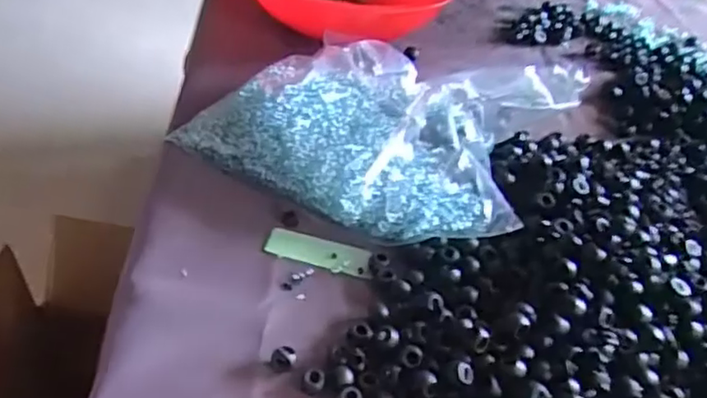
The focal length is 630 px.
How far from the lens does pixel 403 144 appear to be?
1.531 feet

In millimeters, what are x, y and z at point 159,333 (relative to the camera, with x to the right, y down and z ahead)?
(-119, 82, 387)

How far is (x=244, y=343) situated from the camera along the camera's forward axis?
38.7 cm

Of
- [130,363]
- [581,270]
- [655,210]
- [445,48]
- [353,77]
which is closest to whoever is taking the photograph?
[130,363]

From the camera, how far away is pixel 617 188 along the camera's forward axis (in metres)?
0.47

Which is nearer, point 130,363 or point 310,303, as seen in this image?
point 130,363

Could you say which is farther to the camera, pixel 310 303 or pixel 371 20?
pixel 371 20

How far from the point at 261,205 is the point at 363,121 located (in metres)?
0.12

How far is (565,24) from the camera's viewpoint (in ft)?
2.31

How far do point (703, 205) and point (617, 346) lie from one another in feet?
0.61

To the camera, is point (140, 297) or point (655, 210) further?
point (655, 210)

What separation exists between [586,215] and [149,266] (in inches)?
12.21

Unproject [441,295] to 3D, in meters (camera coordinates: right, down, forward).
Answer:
(0.057, 0.062, 0.409)

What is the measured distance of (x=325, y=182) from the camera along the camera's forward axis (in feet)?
1.51

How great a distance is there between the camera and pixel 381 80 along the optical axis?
0.56 metres

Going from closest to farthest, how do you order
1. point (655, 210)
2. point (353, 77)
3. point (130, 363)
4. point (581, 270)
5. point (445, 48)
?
point (130, 363) < point (581, 270) < point (655, 210) < point (353, 77) < point (445, 48)

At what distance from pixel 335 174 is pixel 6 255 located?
1.433ft

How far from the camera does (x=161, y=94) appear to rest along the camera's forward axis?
7.624ft

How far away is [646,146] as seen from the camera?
1.855 feet

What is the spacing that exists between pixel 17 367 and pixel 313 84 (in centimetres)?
47.6

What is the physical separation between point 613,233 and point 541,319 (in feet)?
0.28

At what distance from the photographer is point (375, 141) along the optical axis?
51.7 cm

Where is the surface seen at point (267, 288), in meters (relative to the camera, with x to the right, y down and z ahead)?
(-0.057, 0.060, 0.423)
